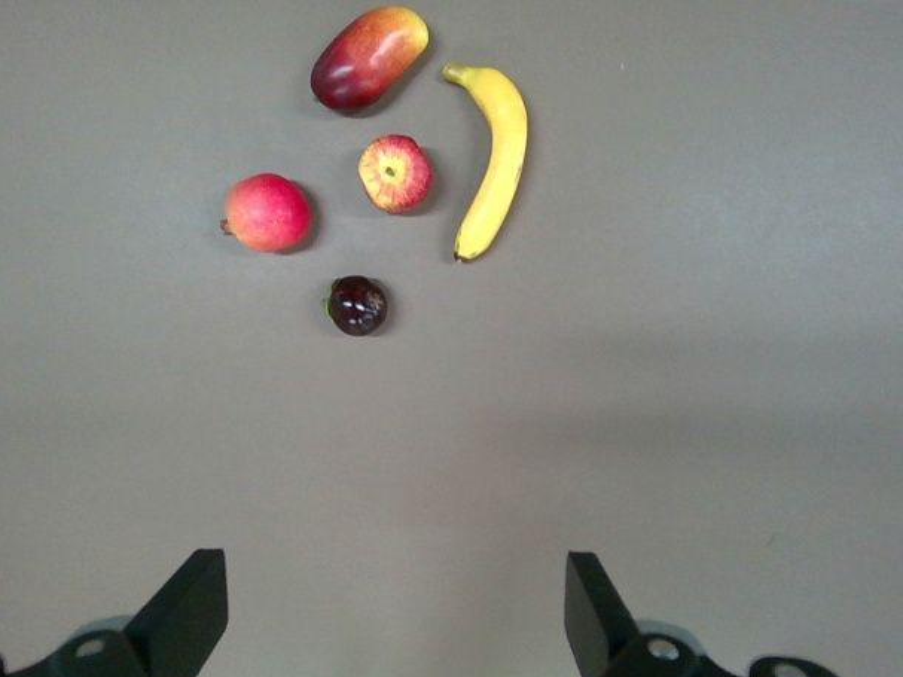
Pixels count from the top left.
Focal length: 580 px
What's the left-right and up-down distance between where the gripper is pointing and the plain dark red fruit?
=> 6.2 cm left, then 8.8 cm up
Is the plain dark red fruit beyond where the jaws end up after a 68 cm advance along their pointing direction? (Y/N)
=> N
